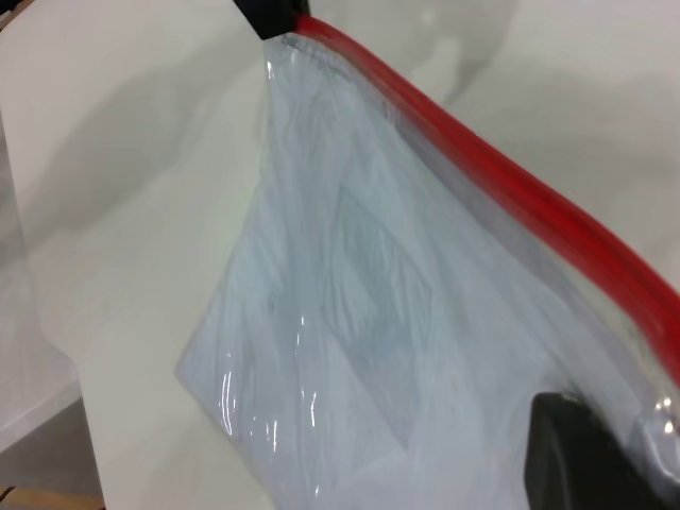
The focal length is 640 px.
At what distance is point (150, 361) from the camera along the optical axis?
1.397 ft

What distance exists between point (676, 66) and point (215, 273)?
290 millimetres

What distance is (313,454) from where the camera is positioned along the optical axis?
33.4cm

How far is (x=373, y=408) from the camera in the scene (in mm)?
323

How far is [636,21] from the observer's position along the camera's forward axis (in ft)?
1.154

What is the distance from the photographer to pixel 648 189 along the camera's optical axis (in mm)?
311

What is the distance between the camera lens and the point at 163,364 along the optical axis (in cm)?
42.0

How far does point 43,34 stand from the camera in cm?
64.9

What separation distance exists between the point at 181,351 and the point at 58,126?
278mm

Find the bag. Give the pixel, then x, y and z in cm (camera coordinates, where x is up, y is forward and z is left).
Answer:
[351, 308], at (-2.6, 34.8, -0.9)

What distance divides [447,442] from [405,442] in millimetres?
23

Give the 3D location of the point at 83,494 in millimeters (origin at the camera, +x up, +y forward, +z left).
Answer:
(-366, 1019, 391)

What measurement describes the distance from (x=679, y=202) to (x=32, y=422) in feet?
2.550

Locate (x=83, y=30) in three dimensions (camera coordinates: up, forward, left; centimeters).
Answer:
(21.8, 61.7, 23.7)

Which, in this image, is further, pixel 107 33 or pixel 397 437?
pixel 107 33

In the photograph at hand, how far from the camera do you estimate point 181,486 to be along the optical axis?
0.379 meters

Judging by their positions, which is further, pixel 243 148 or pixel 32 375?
pixel 32 375

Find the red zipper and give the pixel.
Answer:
[498, 171]

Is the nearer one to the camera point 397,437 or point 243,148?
point 397,437
